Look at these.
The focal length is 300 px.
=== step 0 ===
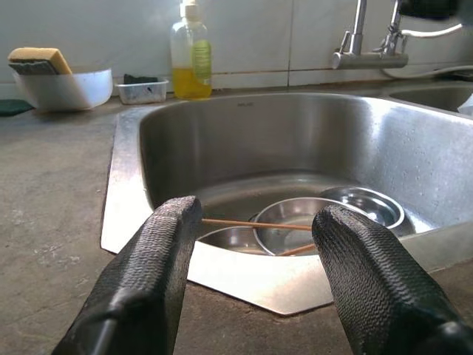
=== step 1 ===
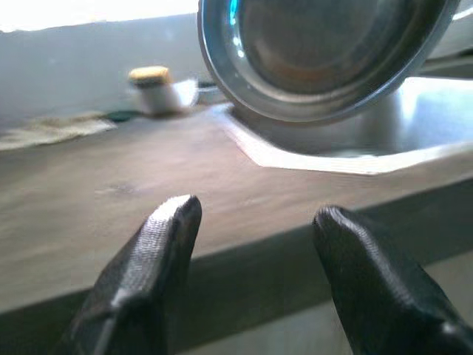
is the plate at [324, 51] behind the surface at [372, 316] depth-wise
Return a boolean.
true
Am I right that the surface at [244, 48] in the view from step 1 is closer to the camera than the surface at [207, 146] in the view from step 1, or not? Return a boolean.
true
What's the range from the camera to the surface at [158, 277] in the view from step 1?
Seen from the camera, the surface at [158, 277] in the view from step 1 lies at a depth of 61 millimeters.
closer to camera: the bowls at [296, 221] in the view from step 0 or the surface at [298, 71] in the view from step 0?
Of the bowls at [296, 221] in the view from step 0 and the surface at [298, 71] in the view from step 0, the camera is closer to the bowls at [296, 221] in the view from step 0.
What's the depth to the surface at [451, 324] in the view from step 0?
The surface at [451, 324] in the view from step 0 has a depth from the camera of 54 millimeters.
